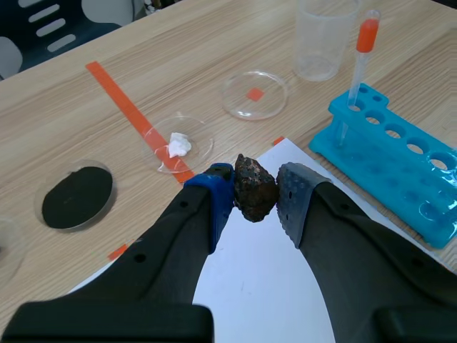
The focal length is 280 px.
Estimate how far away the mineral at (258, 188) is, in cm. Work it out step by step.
Actual size ≈ 2.1 cm
Endpoints: (234, 188), (278, 188)
Size in pixels = 278 - 234 = 44 px
Distance from the camera = focal length * actual size / size in pixels = 280 * 2.1 / 44 = 13.4 cm
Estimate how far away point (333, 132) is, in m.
0.31
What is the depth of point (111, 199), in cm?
31.3
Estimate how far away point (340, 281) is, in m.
0.10
